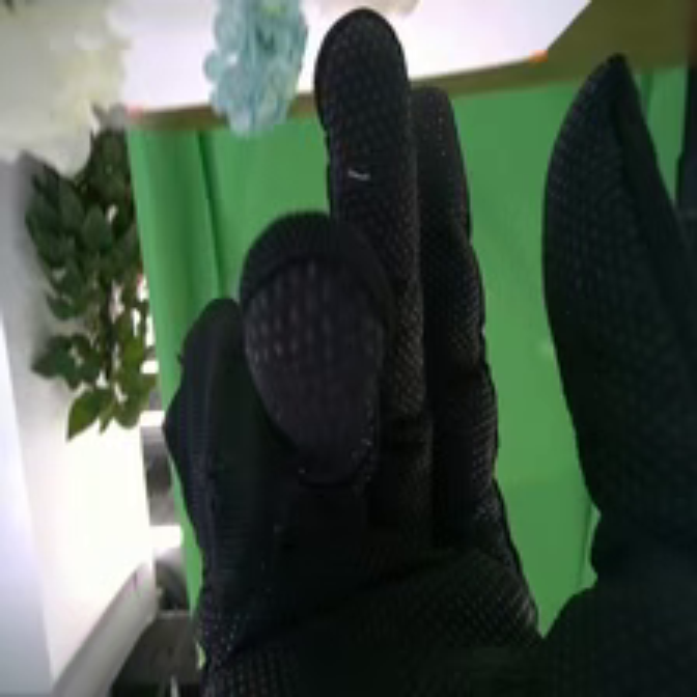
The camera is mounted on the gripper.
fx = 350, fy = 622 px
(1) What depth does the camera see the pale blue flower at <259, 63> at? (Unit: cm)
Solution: 13.6 cm
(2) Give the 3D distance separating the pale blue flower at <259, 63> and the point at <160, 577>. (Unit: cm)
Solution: 370.0 cm
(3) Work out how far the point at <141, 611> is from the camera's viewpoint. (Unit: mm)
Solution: 2953 mm
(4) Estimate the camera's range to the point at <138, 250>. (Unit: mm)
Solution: 2455 mm
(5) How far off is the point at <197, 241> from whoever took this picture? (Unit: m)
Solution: 1.193 m
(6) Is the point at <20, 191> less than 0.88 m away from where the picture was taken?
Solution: no
